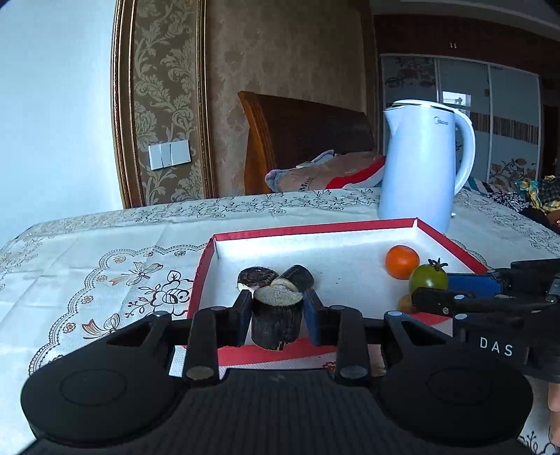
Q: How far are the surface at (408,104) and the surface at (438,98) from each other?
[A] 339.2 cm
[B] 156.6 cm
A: A
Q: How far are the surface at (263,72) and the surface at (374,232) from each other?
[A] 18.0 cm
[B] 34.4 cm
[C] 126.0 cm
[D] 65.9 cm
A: C
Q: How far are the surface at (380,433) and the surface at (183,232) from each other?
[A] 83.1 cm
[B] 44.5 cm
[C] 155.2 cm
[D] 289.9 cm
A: B
